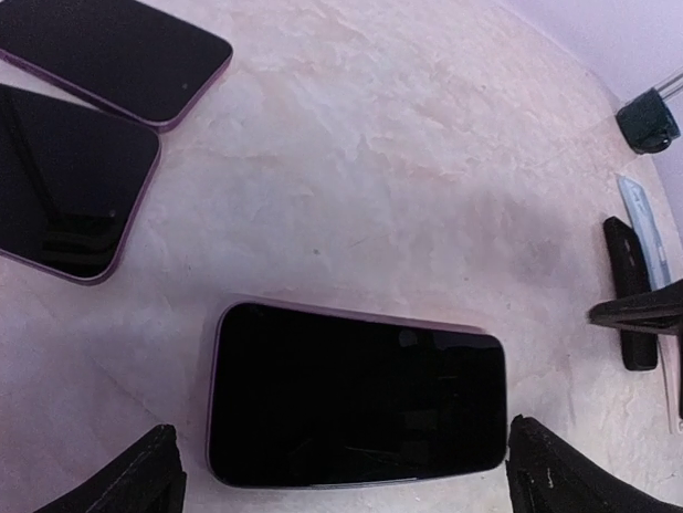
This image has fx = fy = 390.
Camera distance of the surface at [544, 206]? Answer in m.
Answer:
0.277 m
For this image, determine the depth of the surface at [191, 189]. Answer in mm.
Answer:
156 mm
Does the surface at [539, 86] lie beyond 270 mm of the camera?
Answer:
yes
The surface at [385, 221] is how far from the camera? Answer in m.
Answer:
0.197 m
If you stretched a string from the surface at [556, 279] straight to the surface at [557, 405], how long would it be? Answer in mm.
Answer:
90 mm
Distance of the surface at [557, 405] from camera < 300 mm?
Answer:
yes
